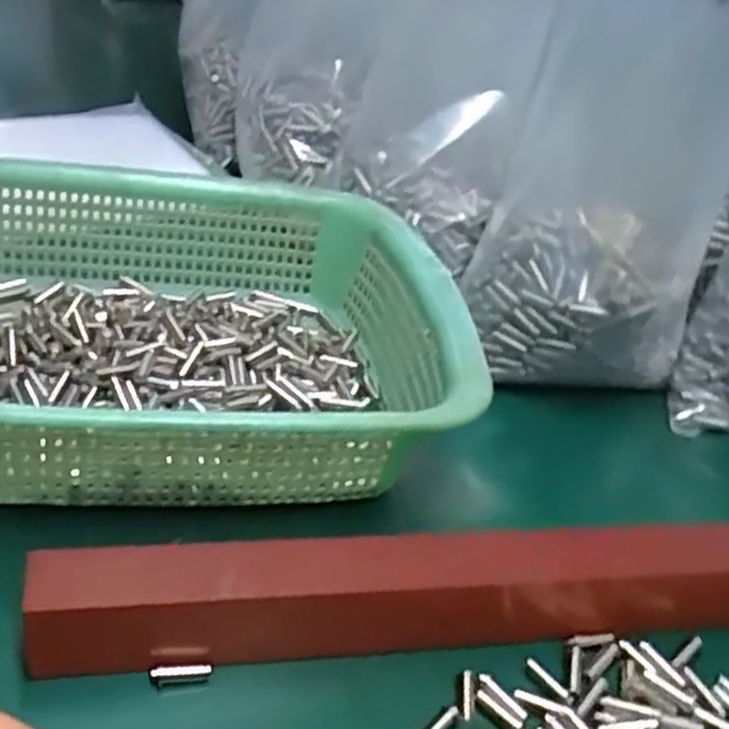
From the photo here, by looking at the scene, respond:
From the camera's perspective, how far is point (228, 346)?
0.39m

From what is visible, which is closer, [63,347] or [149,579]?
[149,579]

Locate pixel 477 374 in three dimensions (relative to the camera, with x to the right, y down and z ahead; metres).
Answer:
(0.049, 0.004, 0.357)

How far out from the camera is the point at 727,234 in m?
0.51

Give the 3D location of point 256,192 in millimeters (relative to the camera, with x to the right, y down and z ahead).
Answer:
(-64, -102, 467)

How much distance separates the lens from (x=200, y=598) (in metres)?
0.27

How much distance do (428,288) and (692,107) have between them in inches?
7.38

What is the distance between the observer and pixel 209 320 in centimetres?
42.3

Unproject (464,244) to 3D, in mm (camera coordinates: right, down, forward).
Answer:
(63, -77, 516)

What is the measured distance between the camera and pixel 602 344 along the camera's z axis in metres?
0.45

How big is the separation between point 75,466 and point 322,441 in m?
0.10

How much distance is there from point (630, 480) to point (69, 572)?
346 mm

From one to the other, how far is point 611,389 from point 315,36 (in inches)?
13.17

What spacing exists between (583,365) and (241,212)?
218 millimetres

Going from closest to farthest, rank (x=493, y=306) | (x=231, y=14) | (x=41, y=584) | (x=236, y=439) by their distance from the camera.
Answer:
(x=41, y=584) < (x=236, y=439) < (x=493, y=306) < (x=231, y=14)

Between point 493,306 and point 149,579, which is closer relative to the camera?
point 149,579

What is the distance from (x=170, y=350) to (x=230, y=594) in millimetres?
145

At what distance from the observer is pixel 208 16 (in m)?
0.70

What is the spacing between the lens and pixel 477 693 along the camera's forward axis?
29.6cm

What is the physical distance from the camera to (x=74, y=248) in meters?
0.46

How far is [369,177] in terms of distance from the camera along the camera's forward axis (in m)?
0.50

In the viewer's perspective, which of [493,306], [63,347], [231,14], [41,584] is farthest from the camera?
[231,14]

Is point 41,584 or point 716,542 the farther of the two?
point 716,542
